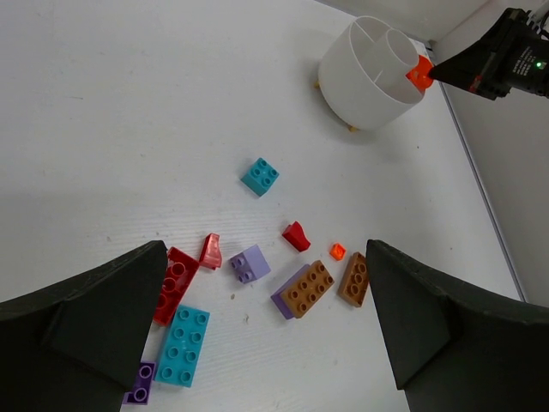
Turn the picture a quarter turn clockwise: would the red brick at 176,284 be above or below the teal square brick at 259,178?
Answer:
above
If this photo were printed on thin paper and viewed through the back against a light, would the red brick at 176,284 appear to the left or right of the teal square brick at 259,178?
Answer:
right
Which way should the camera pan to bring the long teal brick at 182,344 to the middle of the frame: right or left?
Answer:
left
